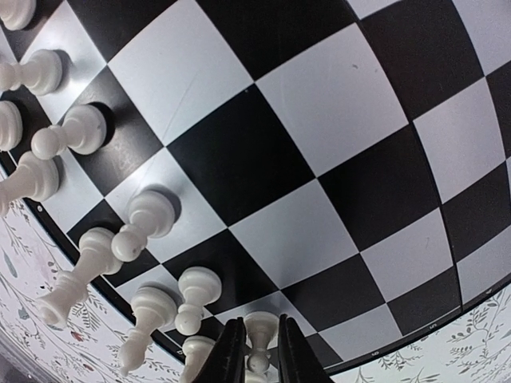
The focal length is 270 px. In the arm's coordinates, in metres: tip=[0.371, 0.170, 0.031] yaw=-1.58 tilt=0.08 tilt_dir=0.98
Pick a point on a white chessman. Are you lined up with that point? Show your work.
White chessman: pixel (153, 306)
Going straight down, the gripper lands at: (260, 328)
Gap right in the image ≈ -0.041 m
Gap up in the image ≈ 0.008 m
Image right, in the arm's axes = (cos(yaw), sin(yaw)) = (cos(-1.58), sin(-1.58)) = (-0.009, -1.000)
Image up, in the arm's axes = (-sin(yaw), cos(yaw)) = (1.000, -0.009)
Move = gap right × image right + gap up × image up = -0.041 × (-0.009, -1.000) + 0.008 × (1.000, -0.009) = (0.008, 0.041) m
Target = tip + move = (0.371, 0.170) + (0.008, 0.041) = (0.379, 0.211) m
Length of the move = √(0.008² + 0.041²) = 0.042 m
Lined up (within 0.02 m)? 0.042 ≥ 0.02, so no
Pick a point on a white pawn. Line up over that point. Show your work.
White pawn: pixel (82, 132)
Going straight down, the gripper lands at: (260, 328)
Gap right in the image ≈ -0.050 m
Gap up in the image ≈ 0.076 m
Image right, in the arm's axes = (cos(yaw), sin(yaw)) = (cos(-1.58), sin(-1.58)) = (-0.009, -1.000)
Image up, in the arm's axes = (-sin(yaw), cos(yaw)) = (1.000, -0.009)
Move = gap right × image right + gap up × image up = -0.050 × (-0.009, -1.000) + 0.076 × (1.000, -0.009) = (0.076, 0.049) m
Target = tip + move = (0.371, 0.170) + (0.076, 0.049) = (0.447, 0.219) m
Length of the move = √(0.076² + 0.049²) = 0.090 m
Already lined up (within 0.02 m)? 0.090 ≥ 0.02, so no
